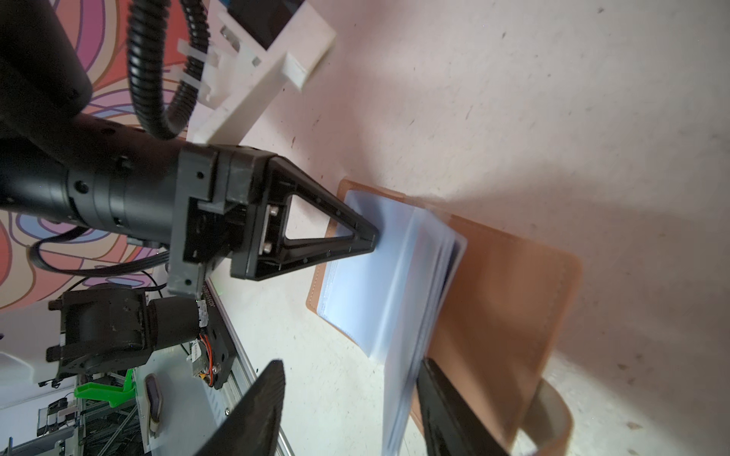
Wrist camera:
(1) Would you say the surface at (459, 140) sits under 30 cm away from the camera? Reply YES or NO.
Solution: YES
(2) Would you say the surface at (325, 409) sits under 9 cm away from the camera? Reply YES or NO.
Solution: NO
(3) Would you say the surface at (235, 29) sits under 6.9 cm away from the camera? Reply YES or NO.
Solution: NO
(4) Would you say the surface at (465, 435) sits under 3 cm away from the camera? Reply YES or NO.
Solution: NO
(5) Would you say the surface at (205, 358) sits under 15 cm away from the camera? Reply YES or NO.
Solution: NO
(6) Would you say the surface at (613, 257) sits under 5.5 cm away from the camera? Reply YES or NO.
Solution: NO
